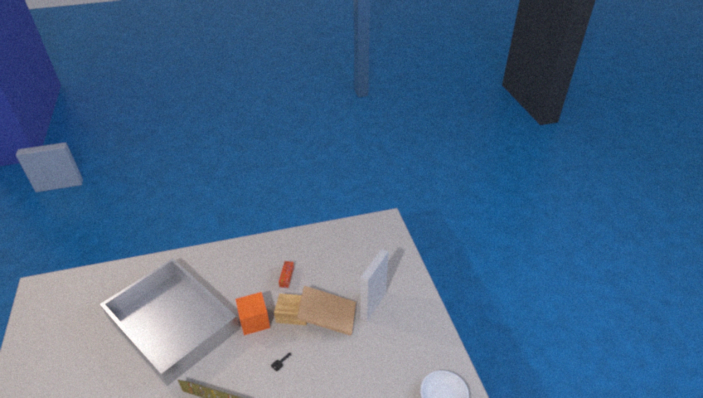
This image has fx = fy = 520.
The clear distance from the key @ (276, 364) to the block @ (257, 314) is 7.7 cm.
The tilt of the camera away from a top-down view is 48°.
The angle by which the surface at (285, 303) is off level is 0°.
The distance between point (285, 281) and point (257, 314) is 13.1 cm.
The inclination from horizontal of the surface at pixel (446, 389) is 1°.
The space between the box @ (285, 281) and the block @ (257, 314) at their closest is 6.4 cm.
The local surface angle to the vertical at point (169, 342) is 90°.
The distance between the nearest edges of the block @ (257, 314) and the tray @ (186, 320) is 0.6 cm.
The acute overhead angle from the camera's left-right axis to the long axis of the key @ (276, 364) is 47°.
